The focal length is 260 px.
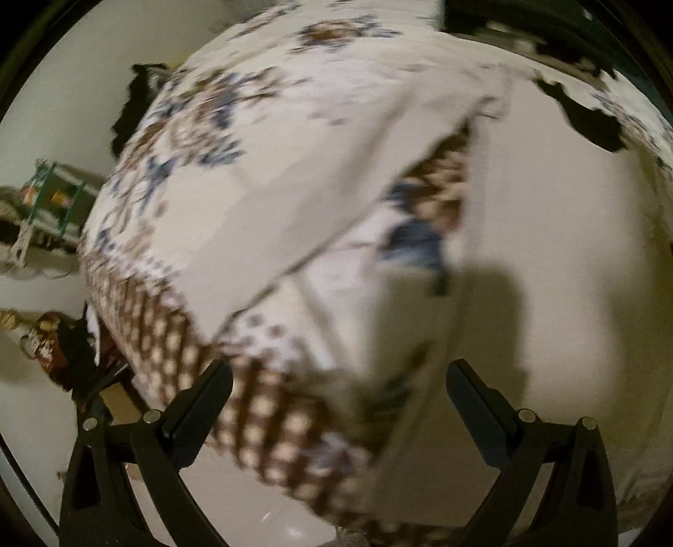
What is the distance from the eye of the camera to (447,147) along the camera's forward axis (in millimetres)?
188

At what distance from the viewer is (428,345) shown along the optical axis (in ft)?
0.536

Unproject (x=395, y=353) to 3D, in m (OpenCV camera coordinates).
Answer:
(0.038, 0.046, 0.167)

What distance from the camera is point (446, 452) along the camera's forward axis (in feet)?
0.467

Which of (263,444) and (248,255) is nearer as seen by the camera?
(263,444)

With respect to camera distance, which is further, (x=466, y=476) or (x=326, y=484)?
(x=326, y=484)

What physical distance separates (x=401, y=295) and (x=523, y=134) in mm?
209

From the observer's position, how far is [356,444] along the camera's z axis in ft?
0.521

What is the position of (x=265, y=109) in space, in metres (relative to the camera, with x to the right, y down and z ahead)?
(-0.090, -0.217, 0.257)

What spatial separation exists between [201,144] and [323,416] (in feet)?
1.138

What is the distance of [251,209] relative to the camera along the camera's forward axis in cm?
21.9

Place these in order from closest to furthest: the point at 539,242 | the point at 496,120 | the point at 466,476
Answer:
the point at 466,476 → the point at 539,242 → the point at 496,120

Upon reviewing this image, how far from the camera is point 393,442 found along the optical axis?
0.154 metres

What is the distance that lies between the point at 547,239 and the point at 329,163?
19.6 centimetres

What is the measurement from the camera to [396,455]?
15.0cm

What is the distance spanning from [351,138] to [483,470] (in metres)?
0.300

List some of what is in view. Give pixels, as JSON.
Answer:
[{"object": "bed", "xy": [202, 139]}]

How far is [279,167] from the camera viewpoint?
0.734ft
